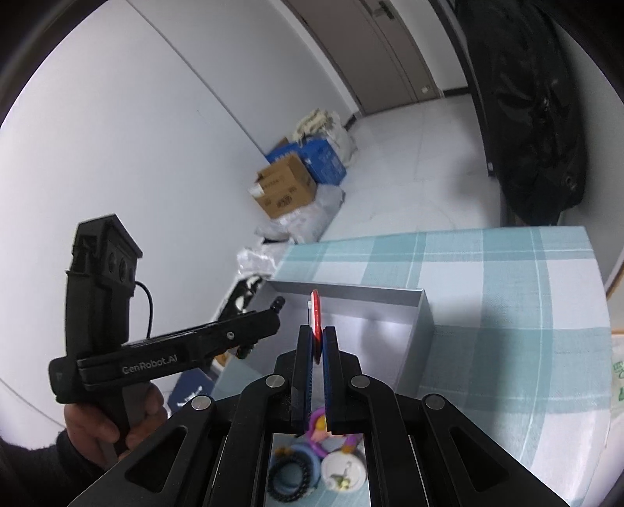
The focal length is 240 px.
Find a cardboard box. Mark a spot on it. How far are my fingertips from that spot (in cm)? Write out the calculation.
Where the fingertips would meet: pixel (319, 336), depth: about 12.9 cm
Cardboard box: pixel (284, 187), depth: about 106.9 cm
Ahead = object depth - fingertip depth = 106.9 - 12.9 = 94.0 cm
Right of the fingertips: about -15.4 cm
Down from the fingertips: about -42.4 cm
Distance = sqrt(ahead^2 + right^2 + down^2) = sqrt(94.0^2 + (-15.4)^2 + (-42.4)^2) = 104.3 cm
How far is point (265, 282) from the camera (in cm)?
27.2
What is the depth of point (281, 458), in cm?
17.6
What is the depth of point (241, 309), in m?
1.037
